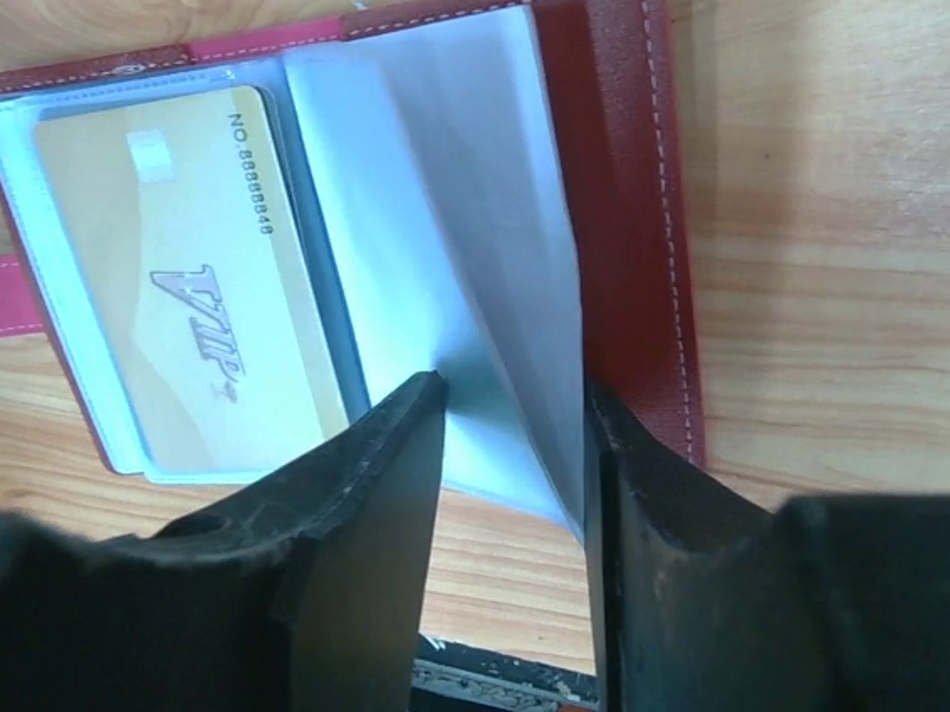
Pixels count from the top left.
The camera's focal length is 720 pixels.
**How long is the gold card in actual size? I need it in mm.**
85

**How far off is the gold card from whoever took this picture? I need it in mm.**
147

